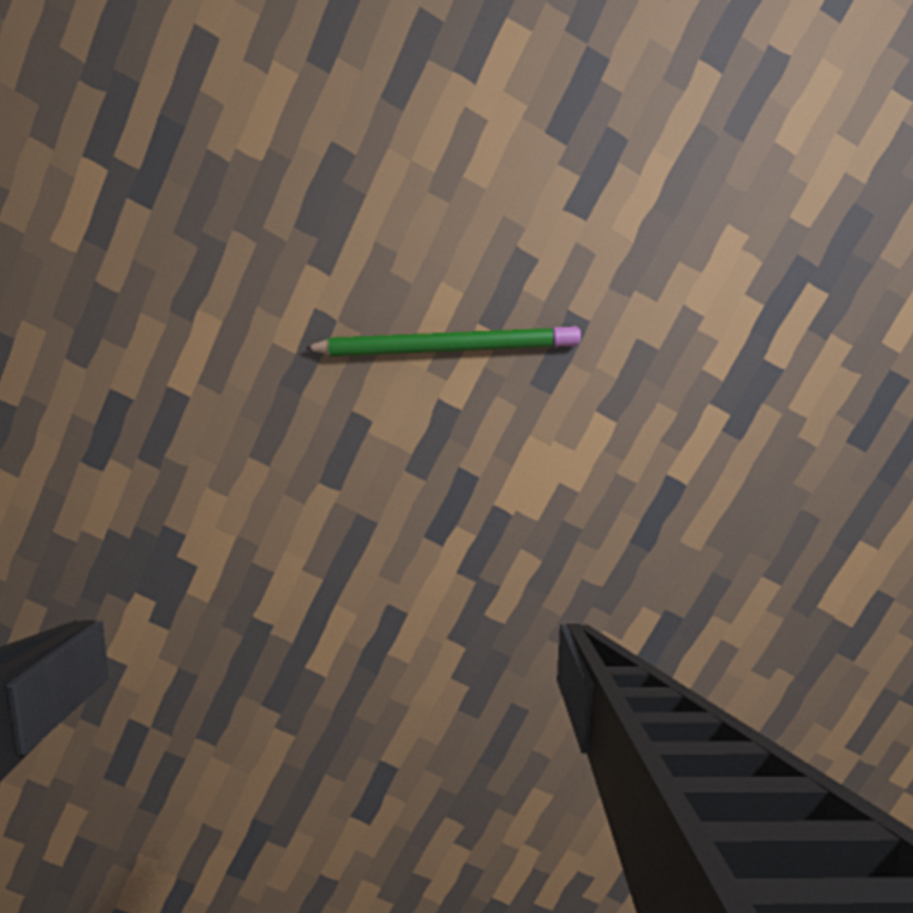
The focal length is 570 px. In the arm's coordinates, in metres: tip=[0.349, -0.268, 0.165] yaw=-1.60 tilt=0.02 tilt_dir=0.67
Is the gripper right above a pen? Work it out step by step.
Pen: at (448, 341)
Spot straight below the gripper: (411, 481)
Gap right in the image: about 0.017 m
Gap up in the image: about 0.065 m
Image right, in the arm's axes = (cos(yaw), sin(yaw)) = (cos(-1.60), sin(-1.60)) = (-0.029, -1.000)
Image up, in the arm's axes = (-sin(yaw), cos(yaw)) = (1.000, -0.029)
Move = gap right * image right + gap up * image up = 0.017 * (-0.029, -1.000) + 0.065 * (1.000, -0.029) = (0.065, -0.019) m
New position = tip + move = (0.349, -0.268) + (0.065, -0.019) = (0.414, -0.287) m
Length of the move = sqrt(0.065^2 + (-0.019)^2) = 0.068 m
Lined up (within 0.02 m)? 0.068 >= 0.02, so no
